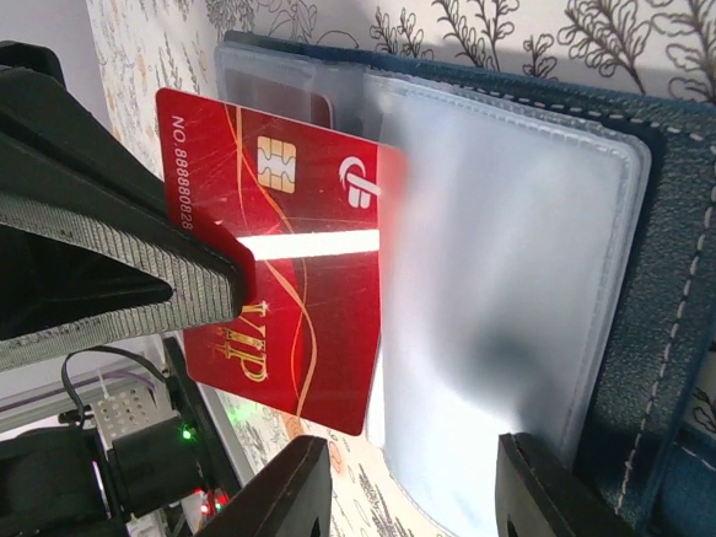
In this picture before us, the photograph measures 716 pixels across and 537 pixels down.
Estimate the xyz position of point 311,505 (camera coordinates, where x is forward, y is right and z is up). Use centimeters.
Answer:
(8.2, -0.7, -3.7)

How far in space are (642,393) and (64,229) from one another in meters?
0.118

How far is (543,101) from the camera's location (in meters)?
0.072

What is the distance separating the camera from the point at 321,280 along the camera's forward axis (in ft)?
0.398

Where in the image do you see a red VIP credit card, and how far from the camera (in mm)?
(281, 246), 121 mm

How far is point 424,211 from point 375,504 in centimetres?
11.9

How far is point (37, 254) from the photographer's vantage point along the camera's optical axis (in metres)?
0.144

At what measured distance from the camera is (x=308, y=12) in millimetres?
131

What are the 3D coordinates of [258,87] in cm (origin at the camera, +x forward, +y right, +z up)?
(13.5, -2.4, 4.5)

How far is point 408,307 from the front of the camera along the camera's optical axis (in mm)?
109

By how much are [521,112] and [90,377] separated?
2.555 ft

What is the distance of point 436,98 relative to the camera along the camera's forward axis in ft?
0.288

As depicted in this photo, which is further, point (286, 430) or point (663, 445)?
point (286, 430)

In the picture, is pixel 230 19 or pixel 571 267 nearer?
pixel 571 267

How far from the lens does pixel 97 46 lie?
444 millimetres

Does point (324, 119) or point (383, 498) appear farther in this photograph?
point (383, 498)

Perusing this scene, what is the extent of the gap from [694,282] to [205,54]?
199mm

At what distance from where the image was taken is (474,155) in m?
0.083
